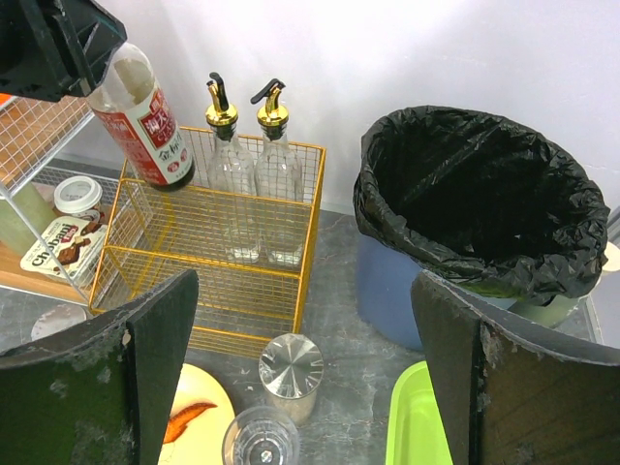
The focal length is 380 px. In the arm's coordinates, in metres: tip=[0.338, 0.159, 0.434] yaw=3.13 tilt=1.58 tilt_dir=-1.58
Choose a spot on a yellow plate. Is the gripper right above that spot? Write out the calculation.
Yellow plate: pixel (197, 446)
Where the gripper would land: (295, 462)
Offset right in the image: about -0.124 m
Offset up in the image: about 0.020 m
Image right, in the arm's axes = (cos(yaw), sin(yaw)) = (cos(3.13), sin(3.13)) = (-1.000, 0.012)
Image up, in the arm's axes = (-sin(yaw), cos(yaw)) = (-0.012, -1.000)
Move = offset right * image right + offset up * image up = -0.124 * (-1.000, 0.012) + 0.020 * (-0.012, -1.000) = (0.124, -0.021) m
Goal = tip + move = (0.338, 0.159) + (0.124, -0.021) = (0.462, 0.138) m
Length of the move = sqrt(0.124^2 + (-0.021)^2) = 0.126 m
Lined up (within 0.02 m)? 0.126 >= 0.02, so no
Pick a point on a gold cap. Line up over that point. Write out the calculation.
Gold cap: pixel (220, 113)
Where the gripper would land: (295, 462)
Offset right in the image: about -0.085 m
Offset up in the image: about 0.283 m
Image right, in the arm's axes = (cos(yaw), sin(yaw)) = (cos(3.13), sin(3.13)) = (-1.000, 0.012)
Image up, in the arm's axes = (-sin(yaw), cos(yaw)) = (-0.012, -1.000)
Move = offset right * image right + offset up * image up = -0.085 * (-1.000, 0.012) + 0.283 * (-0.012, -1.000) = (0.082, -0.284) m
Goal = tip + move = (0.338, 0.159) + (0.082, -0.284) = (0.420, -0.125) m
Length of the move = sqrt(0.082^2 + (-0.284)^2) = 0.296 m
Lined up before the move (within 0.02 m)? 0.296 >= 0.02, so no
